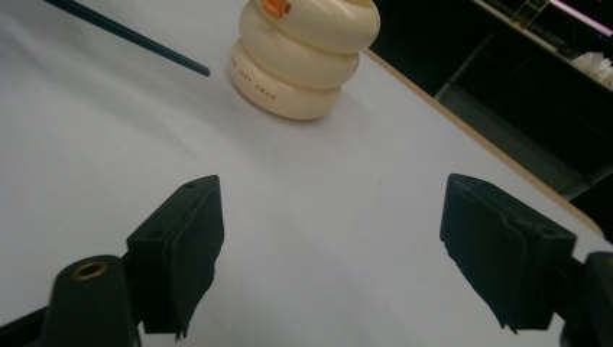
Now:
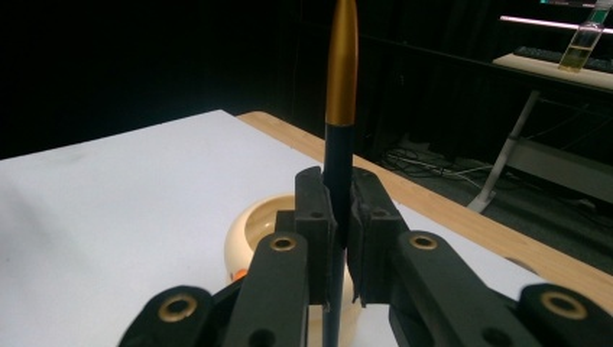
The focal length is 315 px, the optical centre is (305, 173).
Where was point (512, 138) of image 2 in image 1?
[450, 83]
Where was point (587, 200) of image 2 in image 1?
hidden
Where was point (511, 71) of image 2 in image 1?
[476, 6]
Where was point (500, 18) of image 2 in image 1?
out of view
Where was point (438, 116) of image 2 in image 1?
[393, 50]
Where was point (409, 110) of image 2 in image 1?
hidden
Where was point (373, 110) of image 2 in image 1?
hidden
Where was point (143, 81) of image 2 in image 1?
out of view
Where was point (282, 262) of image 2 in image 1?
on the gripper
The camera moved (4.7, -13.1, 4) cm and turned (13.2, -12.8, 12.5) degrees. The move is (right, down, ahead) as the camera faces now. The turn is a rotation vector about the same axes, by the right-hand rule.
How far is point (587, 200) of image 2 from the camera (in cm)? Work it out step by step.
Same point in image 1: hidden, so can't triangulate
Depth by eye ≈ 171.4 cm
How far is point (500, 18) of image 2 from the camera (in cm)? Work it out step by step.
Same point in image 1: out of view, so can't triangulate
Depth by eye ≈ 138.8 cm
